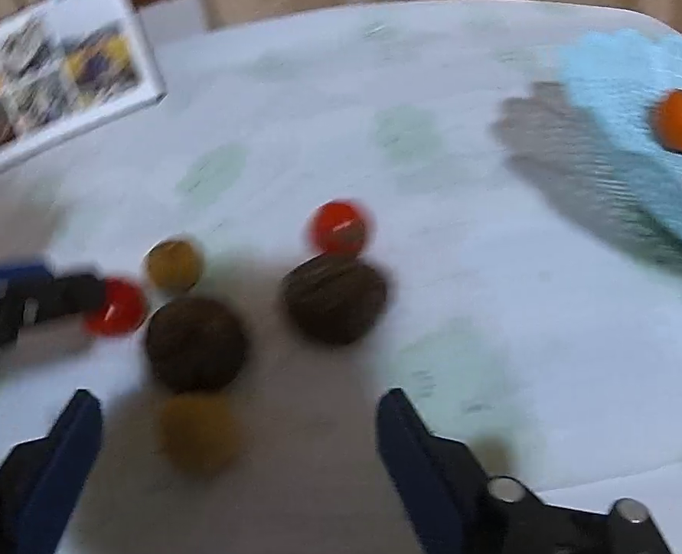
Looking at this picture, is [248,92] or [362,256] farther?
[248,92]

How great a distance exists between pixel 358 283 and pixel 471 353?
48mm

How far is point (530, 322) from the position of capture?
16.8 centimetres

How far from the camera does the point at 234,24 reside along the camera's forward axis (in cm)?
62.4

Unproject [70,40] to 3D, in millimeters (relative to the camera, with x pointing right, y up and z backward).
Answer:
(-241, 228, -348)

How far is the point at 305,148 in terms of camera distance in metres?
0.281

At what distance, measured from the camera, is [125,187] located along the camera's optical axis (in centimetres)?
28.6

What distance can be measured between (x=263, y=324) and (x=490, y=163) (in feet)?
0.493

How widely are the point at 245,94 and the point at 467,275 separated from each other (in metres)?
0.262

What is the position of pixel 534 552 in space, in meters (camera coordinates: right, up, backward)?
(0.034, -0.044, -0.063)

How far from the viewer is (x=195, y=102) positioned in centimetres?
37.3

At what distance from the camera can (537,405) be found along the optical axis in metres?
0.144

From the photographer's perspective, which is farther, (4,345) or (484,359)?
(484,359)

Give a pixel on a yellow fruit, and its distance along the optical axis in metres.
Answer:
(199, 434), 0.134 metres

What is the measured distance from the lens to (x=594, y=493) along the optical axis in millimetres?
119

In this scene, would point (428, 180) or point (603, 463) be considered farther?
point (428, 180)

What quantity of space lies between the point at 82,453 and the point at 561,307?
16.8cm

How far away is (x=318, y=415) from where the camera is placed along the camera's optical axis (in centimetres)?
15.4
